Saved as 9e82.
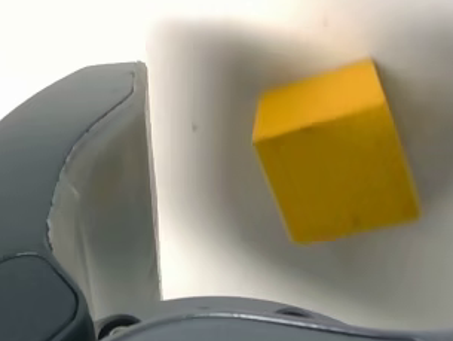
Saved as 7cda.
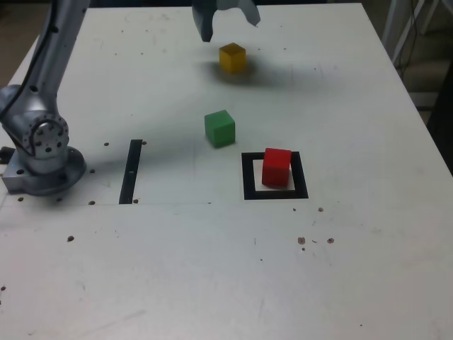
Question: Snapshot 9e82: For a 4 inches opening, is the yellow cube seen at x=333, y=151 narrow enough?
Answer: yes

